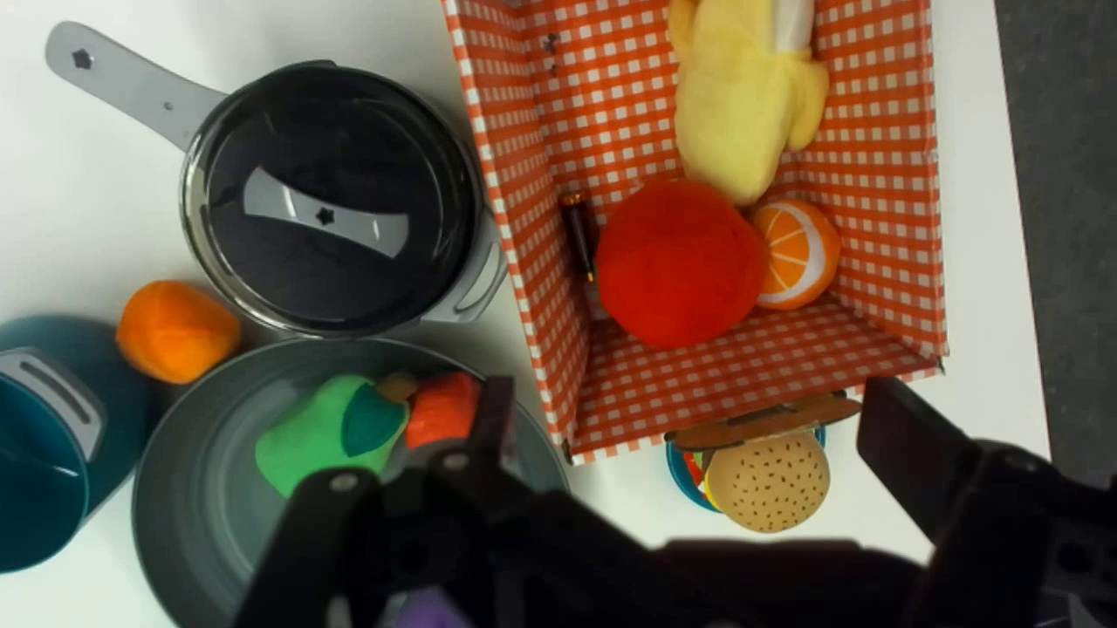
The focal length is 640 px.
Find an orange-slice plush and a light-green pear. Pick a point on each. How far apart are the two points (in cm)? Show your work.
Orange-slice plush: pixel (799, 252), depth ≈ 31.4 cm
Light-green pear: pixel (315, 436), depth ≈ 32.0 cm
Offset across the image ≈ 25.6 cm
Depth offset = 32.0 − 31.4 = 0.6 cm
Straight-line distance = √(offset across the image² + depth offset²) = √(25.6² + 0.6²) = 25.6 cm
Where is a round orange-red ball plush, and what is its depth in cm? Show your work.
Position in the image: (681, 261)
Opposite edges: (621, 202), (732, 327)
Apparent span = √((732 − 621)² + (327 − 202)²) = 167 px
Physical span ≈ 8.1 cm
Depth = focal length × physical span / apparent span = 640 × 8.1 / 167 = 31.0 cm
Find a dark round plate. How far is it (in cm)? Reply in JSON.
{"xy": [209, 488], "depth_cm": 38.6}
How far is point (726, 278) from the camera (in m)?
0.29
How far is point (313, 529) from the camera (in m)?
0.10
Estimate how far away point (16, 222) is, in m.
0.35
